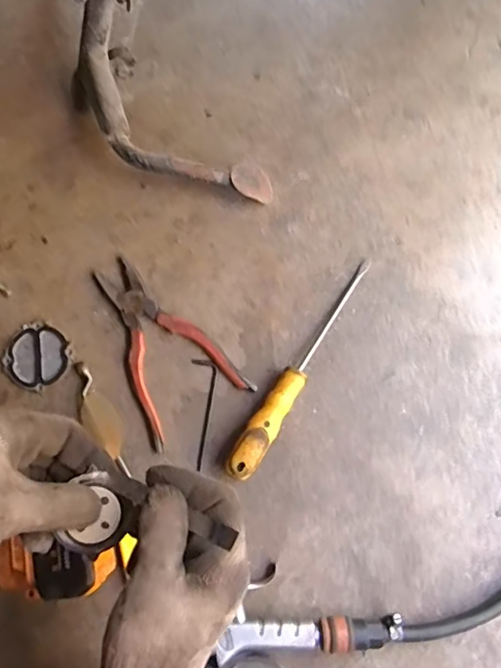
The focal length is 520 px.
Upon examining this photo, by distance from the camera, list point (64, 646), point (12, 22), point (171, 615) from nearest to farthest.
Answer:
point (171, 615) → point (64, 646) → point (12, 22)

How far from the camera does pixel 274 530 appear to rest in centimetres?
47.3

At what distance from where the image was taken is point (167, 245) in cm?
53.8

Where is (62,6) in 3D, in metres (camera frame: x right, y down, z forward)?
(-0.216, -0.375, 0.595)

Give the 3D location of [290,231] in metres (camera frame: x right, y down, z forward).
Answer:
(0.042, -0.106, 0.537)

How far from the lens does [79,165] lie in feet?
1.826

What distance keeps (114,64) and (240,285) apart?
0.866ft

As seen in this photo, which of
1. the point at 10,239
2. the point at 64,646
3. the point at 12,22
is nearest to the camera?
the point at 64,646

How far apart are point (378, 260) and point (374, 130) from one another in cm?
14.7

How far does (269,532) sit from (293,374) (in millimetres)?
145

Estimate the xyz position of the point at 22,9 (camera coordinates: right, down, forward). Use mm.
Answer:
(-263, -374, 598)

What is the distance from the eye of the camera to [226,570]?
288 mm

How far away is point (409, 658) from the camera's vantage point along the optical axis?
0.460 m

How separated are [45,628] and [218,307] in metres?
0.332

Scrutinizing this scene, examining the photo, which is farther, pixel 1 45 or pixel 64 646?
pixel 1 45

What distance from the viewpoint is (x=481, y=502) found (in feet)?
1.599

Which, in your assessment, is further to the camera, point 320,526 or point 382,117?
point 382,117

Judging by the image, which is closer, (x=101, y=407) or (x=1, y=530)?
(x=1, y=530)

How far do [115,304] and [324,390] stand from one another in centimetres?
22.1

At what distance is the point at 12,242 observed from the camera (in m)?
0.539

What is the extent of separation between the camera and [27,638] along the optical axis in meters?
0.464

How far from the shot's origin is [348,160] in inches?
21.85

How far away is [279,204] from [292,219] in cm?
2.1
